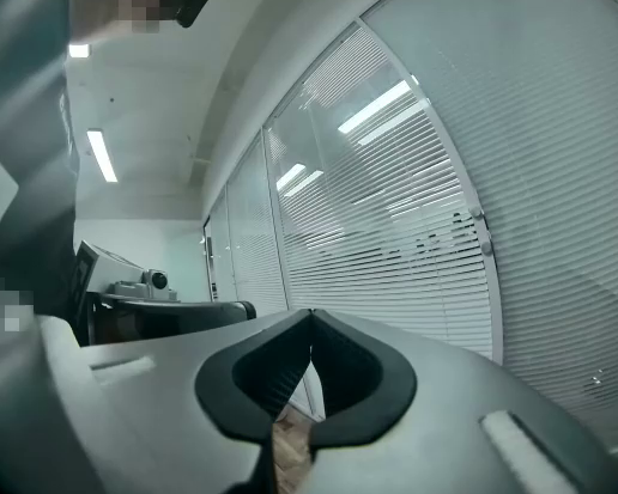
Prompt: Depth-wise, which is further back, the surface at (435,177) or the blinds at pixel (412,224)?
Response: The blinds at pixel (412,224)

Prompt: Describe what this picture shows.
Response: A wide-angle, tilted view past a grey gripper with black fingers shows a room with glass panels covered by horizontal blinds, bright ceiling lights, and a dark curved piece of furniture near some pale equipment.

Prompt: Can you see whether the surface at (266,75) or the surface at (303,239) is farther from the camera?
Response: The surface at (266,75)

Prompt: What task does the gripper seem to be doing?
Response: It's not clear from this photo, as no object can be clearly seen being handled.

Prompt: How far from the camera would you say the surface at (252,151) is?
Response: About 1.432m

Prompt: Can you tell how much farther the camera is from the surface at (363,159) than from the surface at (448,183)?
Response: About 0.222m

